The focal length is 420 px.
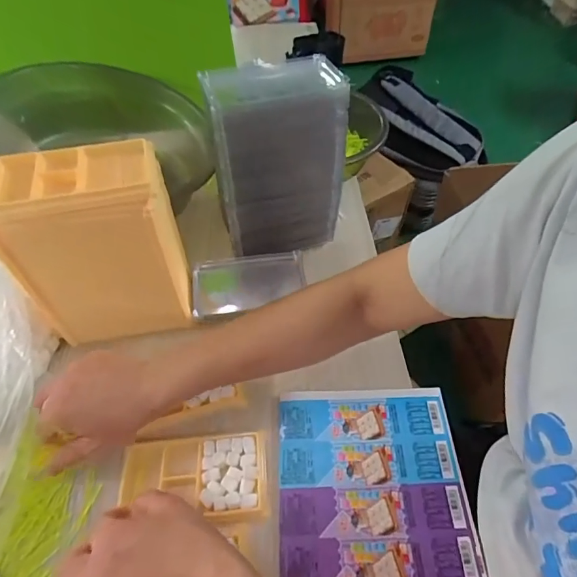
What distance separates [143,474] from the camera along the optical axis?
0.41 m

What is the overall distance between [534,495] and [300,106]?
0.37 meters

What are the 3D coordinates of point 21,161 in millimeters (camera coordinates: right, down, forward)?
(-234, -113, 369)

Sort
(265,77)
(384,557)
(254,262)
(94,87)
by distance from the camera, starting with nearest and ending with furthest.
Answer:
(384,557), (265,77), (254,262), (94,87)

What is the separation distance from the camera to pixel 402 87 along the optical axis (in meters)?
1.41

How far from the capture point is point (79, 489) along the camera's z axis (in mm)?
414

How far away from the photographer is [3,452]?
38.4 centimetres

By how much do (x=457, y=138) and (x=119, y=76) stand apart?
42.13 inches

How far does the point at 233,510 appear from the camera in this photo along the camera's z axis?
0.39m

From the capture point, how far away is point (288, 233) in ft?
1.77

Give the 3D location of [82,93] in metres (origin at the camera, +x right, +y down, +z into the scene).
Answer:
(-0.316, -0.302, 0.635)

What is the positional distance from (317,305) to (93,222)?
0.21m

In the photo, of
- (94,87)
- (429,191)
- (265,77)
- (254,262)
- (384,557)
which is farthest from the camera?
(429,191)

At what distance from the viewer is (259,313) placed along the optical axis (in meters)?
0.40

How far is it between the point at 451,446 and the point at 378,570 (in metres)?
0.13

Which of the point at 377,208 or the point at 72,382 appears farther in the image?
the point at 377,208

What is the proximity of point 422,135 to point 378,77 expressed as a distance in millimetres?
312

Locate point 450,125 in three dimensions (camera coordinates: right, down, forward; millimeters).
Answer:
(530, -534, 1304)

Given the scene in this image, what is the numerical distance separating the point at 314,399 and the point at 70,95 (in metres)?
0.58

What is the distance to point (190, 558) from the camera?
11.88 inches

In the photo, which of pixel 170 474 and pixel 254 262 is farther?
pixel 254 262

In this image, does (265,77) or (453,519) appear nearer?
(453,519)

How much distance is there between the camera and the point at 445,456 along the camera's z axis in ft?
1.38
